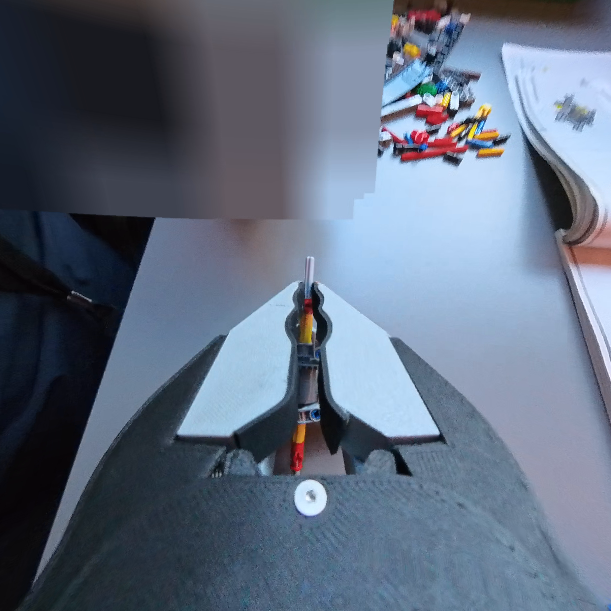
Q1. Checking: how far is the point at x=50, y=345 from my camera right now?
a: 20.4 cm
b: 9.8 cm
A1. a

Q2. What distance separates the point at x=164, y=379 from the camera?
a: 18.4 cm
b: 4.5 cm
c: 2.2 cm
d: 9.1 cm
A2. a

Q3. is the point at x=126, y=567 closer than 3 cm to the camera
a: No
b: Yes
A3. a

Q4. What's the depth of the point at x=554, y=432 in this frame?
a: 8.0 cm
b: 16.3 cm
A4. b

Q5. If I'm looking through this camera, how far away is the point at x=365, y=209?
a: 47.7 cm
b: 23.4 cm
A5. b

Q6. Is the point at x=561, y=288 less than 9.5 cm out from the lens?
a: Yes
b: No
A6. b

